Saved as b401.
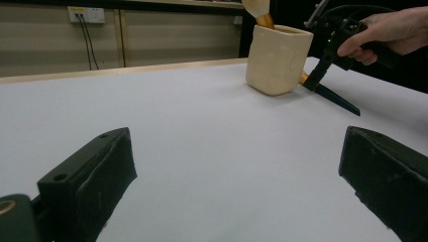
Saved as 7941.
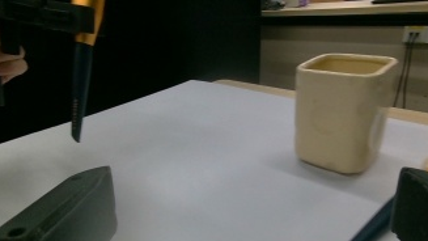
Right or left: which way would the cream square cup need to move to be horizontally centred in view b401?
left
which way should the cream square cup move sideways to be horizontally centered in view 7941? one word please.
left
